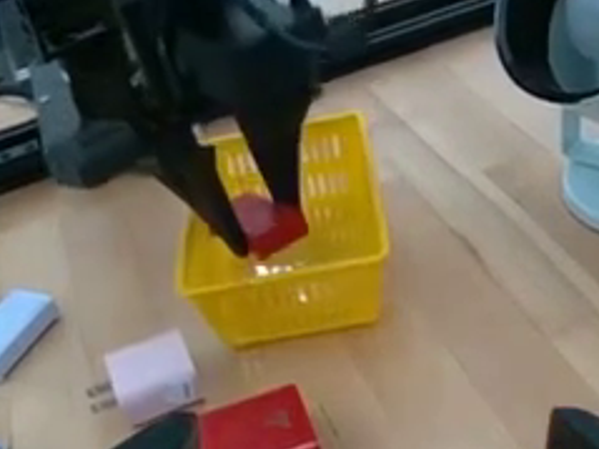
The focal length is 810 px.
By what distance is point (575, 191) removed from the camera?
19.55 inches

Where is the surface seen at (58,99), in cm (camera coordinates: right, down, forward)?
(-20.5, -10.5, 71.0)

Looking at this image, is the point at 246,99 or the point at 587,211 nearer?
the point at 246,99

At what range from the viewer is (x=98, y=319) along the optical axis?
1.657ft

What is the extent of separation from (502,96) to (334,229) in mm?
188

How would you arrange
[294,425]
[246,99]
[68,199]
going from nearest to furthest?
[294,425] < [246,99] < [68,199]

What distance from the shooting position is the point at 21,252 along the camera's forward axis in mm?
583

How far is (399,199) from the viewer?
54.3cm

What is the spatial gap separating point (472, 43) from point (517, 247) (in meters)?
0.274

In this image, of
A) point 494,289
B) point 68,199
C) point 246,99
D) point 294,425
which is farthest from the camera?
point 68,199

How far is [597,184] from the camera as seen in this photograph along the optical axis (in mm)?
496

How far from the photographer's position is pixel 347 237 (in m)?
0.521

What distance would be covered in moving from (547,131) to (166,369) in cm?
32.0

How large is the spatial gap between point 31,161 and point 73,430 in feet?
0.941

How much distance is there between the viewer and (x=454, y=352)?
42.3cm

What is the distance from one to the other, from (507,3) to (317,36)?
11.4 centimetres

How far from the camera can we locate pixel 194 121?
1.362 feet

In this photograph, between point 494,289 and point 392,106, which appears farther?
point 392,106

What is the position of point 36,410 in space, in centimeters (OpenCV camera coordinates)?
(-14.8, 10.4, 44.9)

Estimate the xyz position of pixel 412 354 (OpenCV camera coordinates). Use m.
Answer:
(0.060, 0.070, 0.429)

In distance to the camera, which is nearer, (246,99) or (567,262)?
(246,99)

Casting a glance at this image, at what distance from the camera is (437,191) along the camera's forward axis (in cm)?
54.2

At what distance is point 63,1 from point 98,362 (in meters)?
0.268
